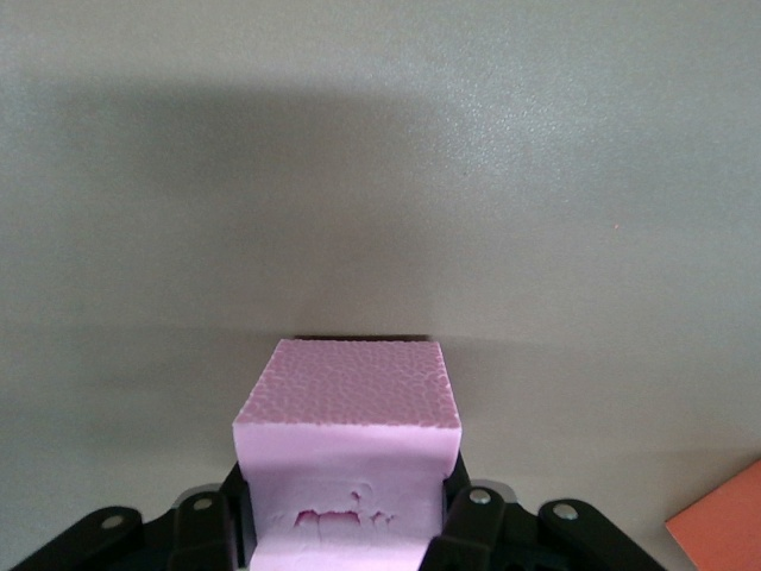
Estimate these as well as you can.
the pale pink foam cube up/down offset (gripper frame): up by 2.9 centimeters
